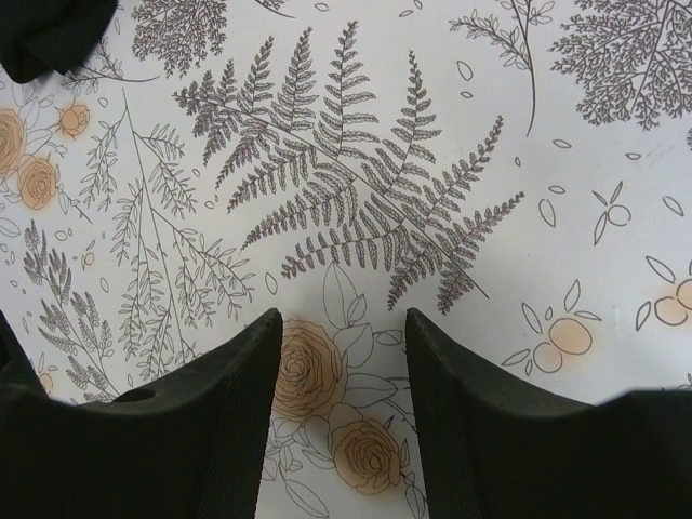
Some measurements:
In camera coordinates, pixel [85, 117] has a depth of 213 millimeters.
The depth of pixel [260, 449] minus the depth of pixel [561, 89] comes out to -31 millimeters.
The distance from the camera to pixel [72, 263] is 209 millimeters.
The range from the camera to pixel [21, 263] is 221 millimeters.
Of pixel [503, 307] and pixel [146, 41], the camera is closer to pixel [503, 307].
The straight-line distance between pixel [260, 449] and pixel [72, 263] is 157 millimeters.
